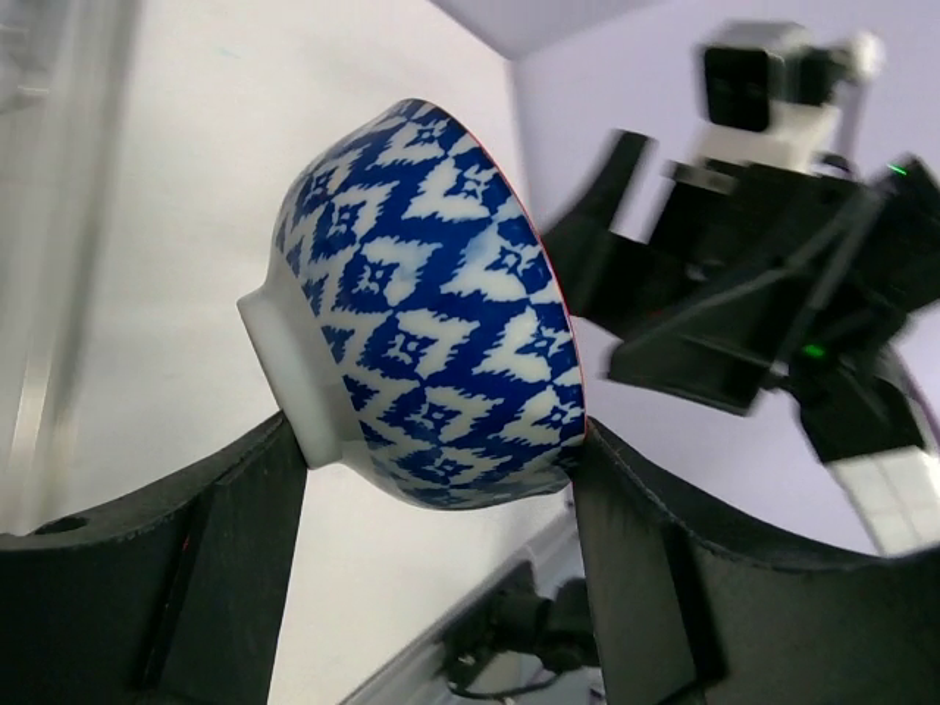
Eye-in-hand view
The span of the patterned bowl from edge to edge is 67 mm.
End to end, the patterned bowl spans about 94 mm.
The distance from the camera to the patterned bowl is 113 mm.
